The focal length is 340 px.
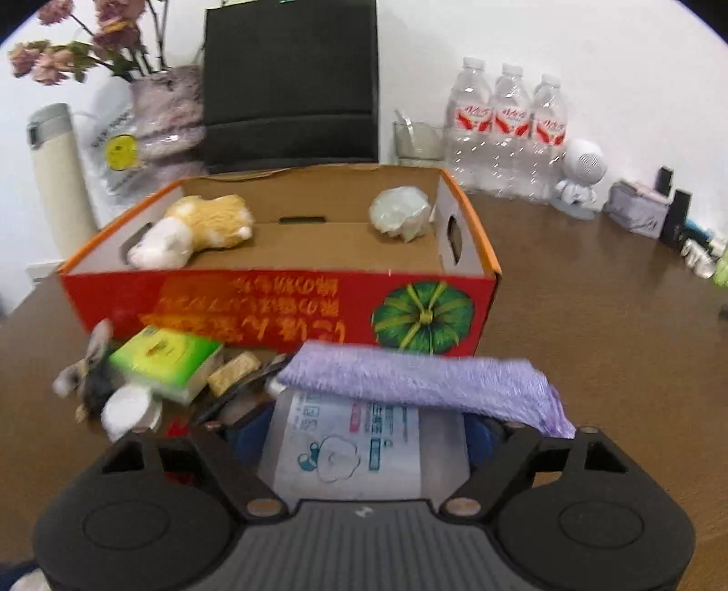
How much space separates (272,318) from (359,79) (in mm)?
338

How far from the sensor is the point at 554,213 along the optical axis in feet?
1.500

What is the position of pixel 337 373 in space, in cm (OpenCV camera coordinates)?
(-1.2, 2.0, 14.9)

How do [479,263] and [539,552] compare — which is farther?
[479,263]

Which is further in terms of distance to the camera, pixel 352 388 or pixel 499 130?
pixel 499 130

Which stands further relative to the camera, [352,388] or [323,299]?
[323,299]

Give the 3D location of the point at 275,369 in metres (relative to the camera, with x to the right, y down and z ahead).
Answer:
(-0.053, 0.025, 0.194)

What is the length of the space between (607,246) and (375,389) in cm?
43.7

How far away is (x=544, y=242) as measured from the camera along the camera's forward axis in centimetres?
36.6

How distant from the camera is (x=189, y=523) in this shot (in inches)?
1.87

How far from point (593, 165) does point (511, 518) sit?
1.832 feet

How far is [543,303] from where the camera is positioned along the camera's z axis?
0.891 ft

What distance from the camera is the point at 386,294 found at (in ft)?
0.590

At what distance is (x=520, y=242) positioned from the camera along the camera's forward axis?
36.4 cm

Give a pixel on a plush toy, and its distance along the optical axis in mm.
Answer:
(196, 230), 304 mm

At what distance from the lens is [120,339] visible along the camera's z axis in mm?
223

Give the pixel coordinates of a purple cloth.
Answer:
(419,380)

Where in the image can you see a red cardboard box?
[273,305]

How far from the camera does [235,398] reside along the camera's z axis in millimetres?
177

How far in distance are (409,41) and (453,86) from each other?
0.100 m
